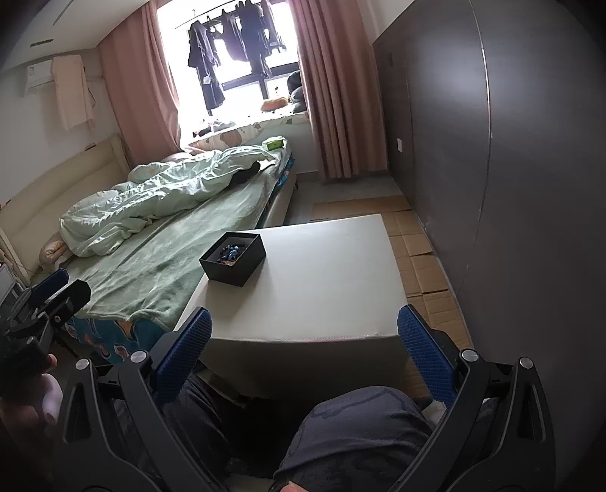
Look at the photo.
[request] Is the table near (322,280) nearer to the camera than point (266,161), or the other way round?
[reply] table near (322,280)
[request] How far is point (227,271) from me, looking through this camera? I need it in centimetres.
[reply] 46.4
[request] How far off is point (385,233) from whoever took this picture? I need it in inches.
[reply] 20.5
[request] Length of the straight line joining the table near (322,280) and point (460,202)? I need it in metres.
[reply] 0.651
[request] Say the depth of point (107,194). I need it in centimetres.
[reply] 118.8
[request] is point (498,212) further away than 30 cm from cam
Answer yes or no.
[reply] Yes.
